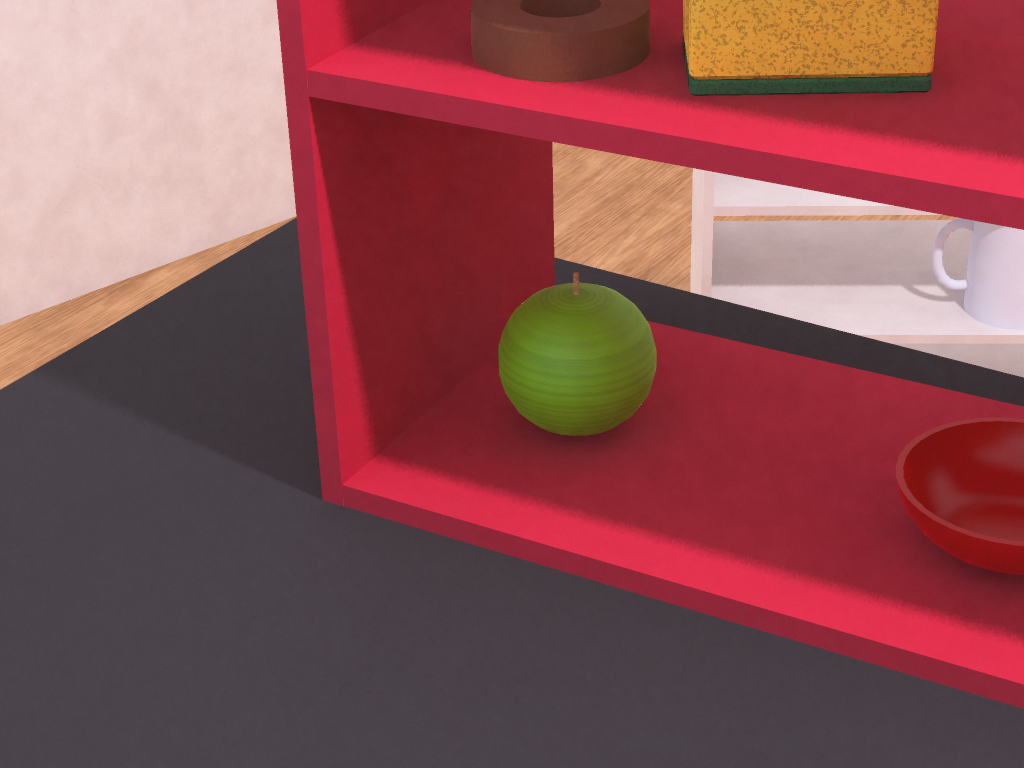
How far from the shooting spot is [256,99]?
9.814 feet

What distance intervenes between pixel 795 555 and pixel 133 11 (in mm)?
2204

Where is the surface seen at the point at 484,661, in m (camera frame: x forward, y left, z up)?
(0.739, 0.011, -0.109)

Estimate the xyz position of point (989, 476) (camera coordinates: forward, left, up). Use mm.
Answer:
(807, -204, -39)

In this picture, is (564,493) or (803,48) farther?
(564,493)

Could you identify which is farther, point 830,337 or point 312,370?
point 830,337

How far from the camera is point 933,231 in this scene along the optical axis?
203.5cm

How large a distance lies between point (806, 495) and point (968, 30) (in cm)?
20.6

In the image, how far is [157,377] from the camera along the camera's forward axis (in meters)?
0.945

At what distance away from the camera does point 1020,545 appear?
726 mm

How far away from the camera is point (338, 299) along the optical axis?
0.796 m

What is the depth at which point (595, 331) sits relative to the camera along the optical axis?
0.826 meters

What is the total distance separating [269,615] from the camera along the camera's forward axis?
77.0 cm

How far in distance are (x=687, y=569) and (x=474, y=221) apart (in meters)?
0.211

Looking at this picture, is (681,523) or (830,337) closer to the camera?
(681,523)

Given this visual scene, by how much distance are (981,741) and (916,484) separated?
0.435 ft

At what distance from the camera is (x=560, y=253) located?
2980 millimetres

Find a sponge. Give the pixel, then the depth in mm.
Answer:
[808, 46], 690 mm
